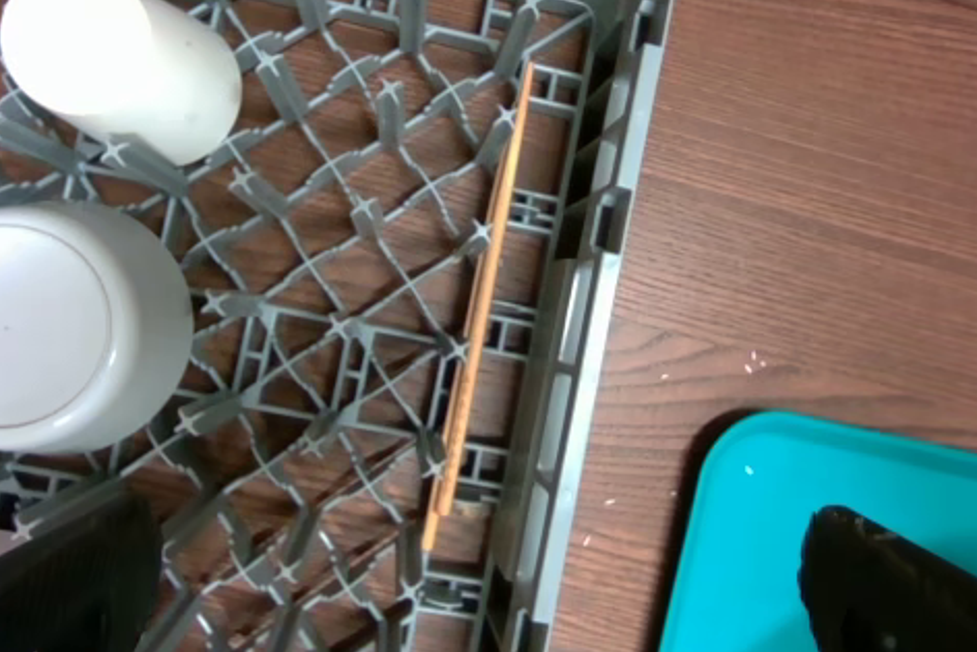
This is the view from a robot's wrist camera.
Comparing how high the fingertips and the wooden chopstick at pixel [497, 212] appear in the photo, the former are lower.
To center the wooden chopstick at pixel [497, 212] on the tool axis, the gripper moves 7 mm right and 39 mm down.
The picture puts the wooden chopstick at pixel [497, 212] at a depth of 333 mm.
